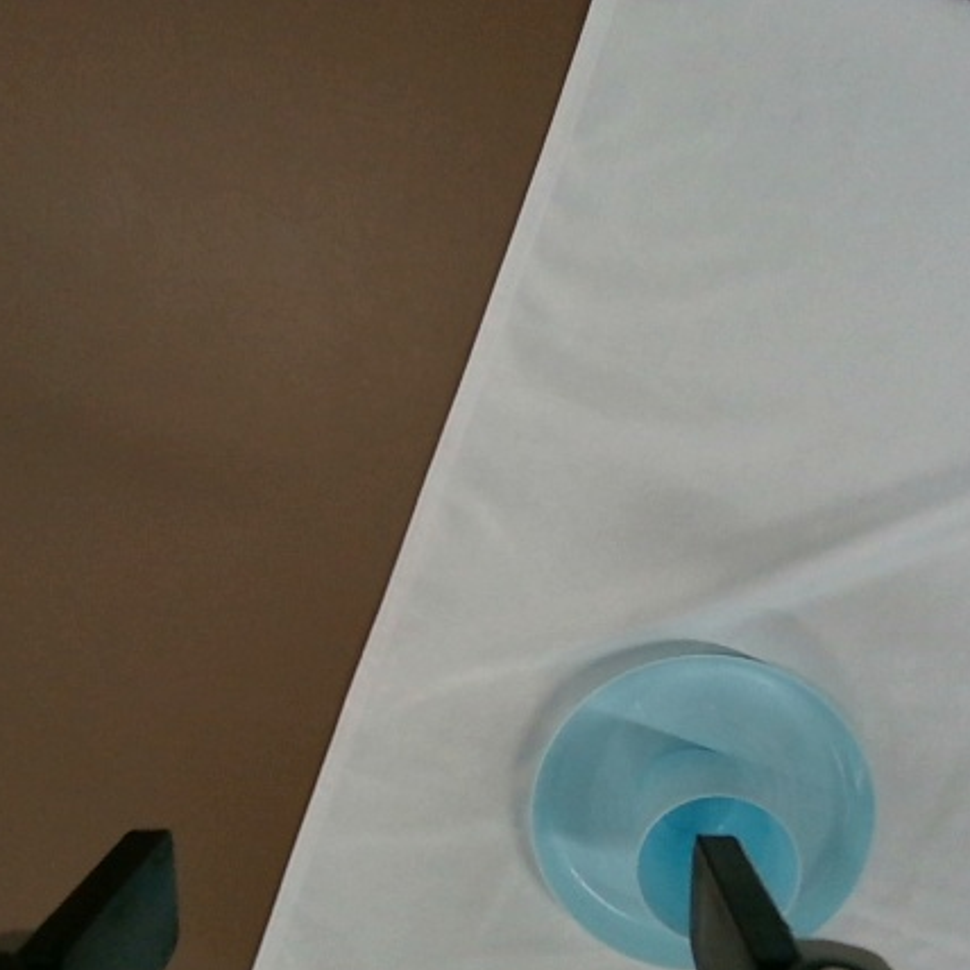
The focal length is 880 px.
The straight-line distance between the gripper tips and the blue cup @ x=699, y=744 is 344mm.
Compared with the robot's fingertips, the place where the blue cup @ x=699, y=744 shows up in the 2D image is higher.
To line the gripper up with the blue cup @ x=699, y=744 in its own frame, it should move 126mm to the right and 71mm down.
